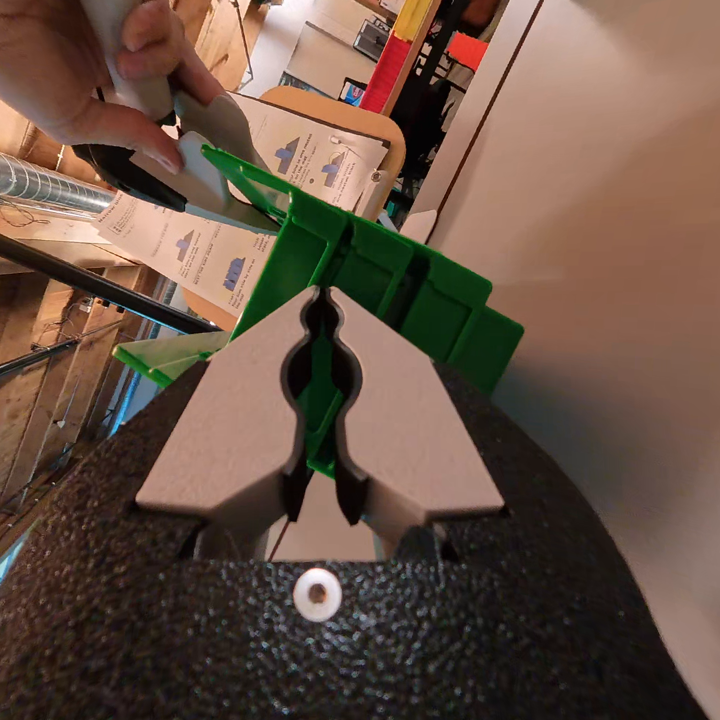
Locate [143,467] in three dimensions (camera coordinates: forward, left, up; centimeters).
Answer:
(6.8, 4.0, -1.9)

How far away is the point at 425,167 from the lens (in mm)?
1958

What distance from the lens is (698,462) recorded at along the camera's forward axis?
149 mm

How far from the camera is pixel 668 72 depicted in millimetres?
231

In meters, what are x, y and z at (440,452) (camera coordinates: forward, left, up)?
(0.078, -0.014, -0.017)

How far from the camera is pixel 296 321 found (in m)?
0.110

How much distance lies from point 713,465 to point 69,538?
0.599 feet

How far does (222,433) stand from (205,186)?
0.650 feet

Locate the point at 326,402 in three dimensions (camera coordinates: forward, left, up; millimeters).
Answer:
(160, 16, -16)

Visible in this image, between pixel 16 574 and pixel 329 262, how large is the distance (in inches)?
4.94

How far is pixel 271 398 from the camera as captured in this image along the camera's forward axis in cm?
8.5

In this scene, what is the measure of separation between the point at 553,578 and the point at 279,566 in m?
0.039

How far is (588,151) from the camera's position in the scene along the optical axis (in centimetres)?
27.2

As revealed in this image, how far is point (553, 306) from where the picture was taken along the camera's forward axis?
24.6 centimetres

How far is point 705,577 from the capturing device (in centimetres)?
13.7

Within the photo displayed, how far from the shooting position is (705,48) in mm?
214

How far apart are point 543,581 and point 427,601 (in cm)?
1.9
